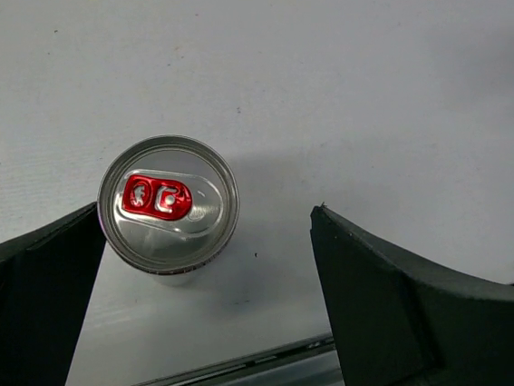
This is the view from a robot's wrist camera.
To fit around the can, the fingers should spread 0.051 m.
Relative to the camera, the can sits at a depth of 0.130 m.
